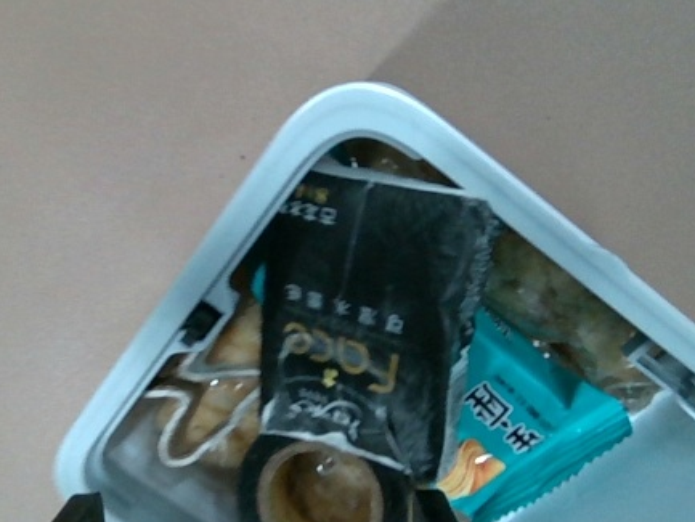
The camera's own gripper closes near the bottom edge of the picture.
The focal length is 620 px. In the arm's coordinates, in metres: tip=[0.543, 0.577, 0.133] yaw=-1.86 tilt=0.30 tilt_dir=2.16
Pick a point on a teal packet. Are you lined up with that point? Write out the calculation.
Teal packet: pixel (536, 424)
Going straight down, the gripper lands at: (280, 449)
Offset right in the picture ≈ 0.072 m
Offset up in the picture ≈ 0.018 m
Picture right, in the arm's axes = (cos(yaw), sin(yaw)) = (cos(-1.86), sin(-1.86)) = (-0.285, -0.958)
Picture up, in the arm's axes = (-sin(yaw), cos(yaw)) = (0.958, -0.285)
Move = offset right · picture right + offset up · picture up = 0.072 · (-0.285, -0.958) + 0.018 · (0.958, -0.285) = (-0.003, -0.074) m
New position = tip + move = (0.543, 0.577) + (-0.003, -0.074) = (0.540, 0.503) m
Length of the move = √((-0.003)² + (-0.074)²) = 0.074 m
Lined up (within 0.02 m)? 0.074 ≥ 0.02, so no
